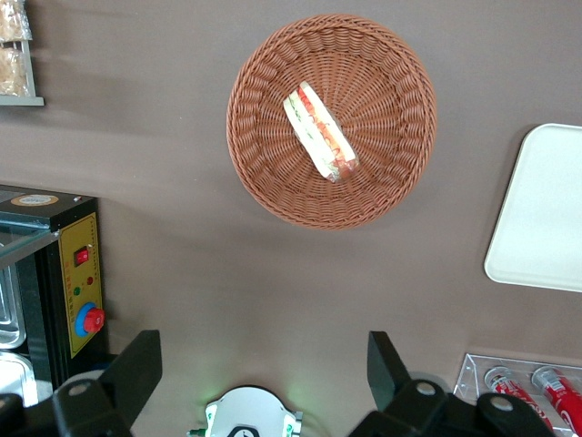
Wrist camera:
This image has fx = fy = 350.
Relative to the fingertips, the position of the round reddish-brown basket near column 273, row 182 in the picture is higher.
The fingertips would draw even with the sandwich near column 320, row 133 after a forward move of 31.9 centimetres.
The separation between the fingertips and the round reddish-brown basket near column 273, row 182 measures 41.2 centimetres.
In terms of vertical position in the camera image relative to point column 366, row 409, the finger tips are further up.
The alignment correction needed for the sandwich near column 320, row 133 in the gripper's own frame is 4.9 centimetres to the right and 11.8 centimetres up.
